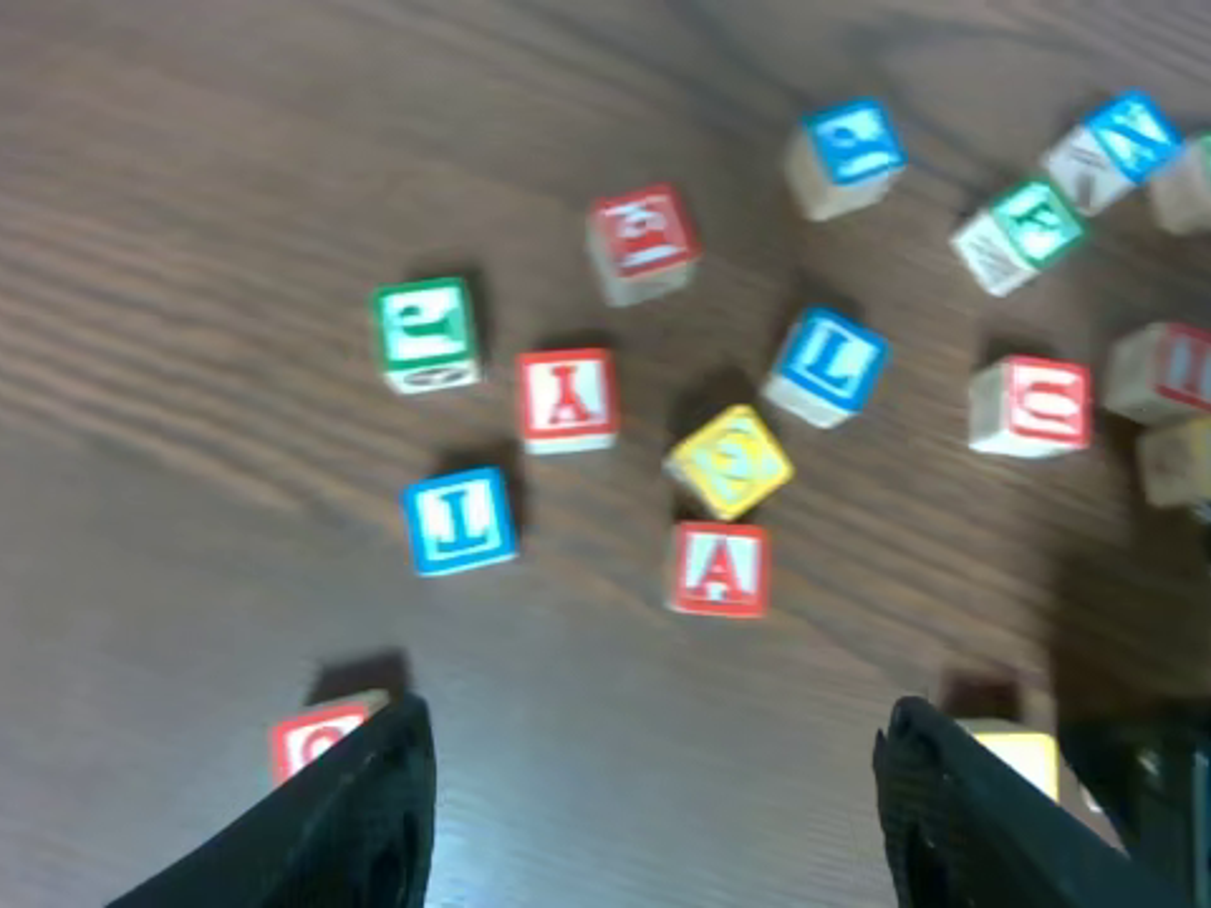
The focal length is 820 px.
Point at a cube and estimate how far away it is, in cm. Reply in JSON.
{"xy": [720, 568], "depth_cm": 27.3}
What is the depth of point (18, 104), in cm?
30.1
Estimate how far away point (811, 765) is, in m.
0.30
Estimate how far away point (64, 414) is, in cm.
28.6
